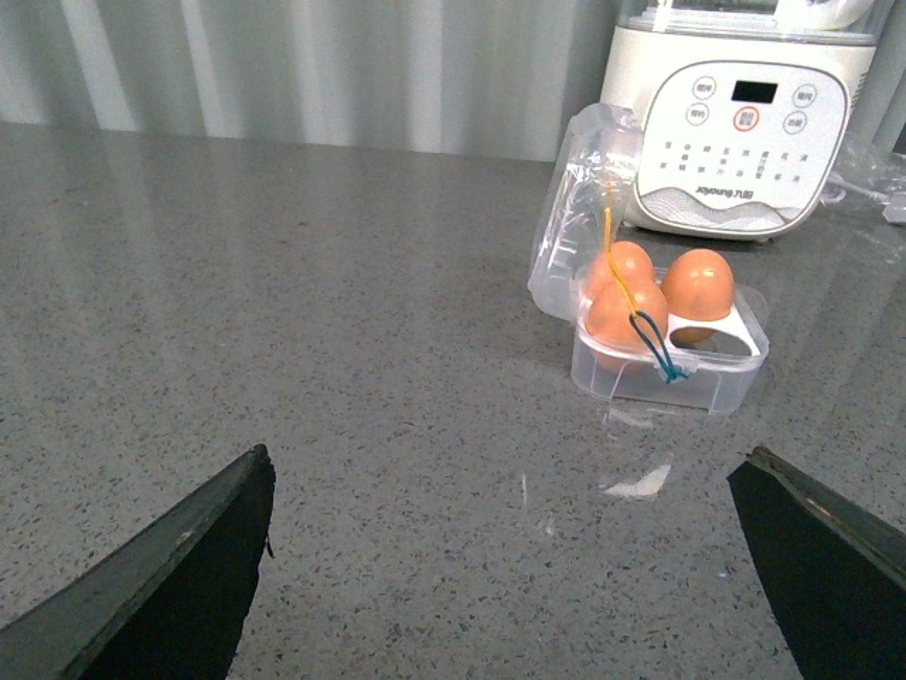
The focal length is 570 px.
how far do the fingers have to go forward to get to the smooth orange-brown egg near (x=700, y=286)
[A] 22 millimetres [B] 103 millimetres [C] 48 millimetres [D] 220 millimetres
D
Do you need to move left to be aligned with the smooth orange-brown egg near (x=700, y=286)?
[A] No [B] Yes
A
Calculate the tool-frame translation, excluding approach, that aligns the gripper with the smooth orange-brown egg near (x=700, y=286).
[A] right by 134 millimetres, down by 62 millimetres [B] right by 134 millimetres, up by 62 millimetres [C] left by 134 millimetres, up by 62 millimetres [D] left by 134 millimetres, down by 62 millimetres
A
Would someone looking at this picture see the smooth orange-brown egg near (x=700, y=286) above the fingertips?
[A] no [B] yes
B
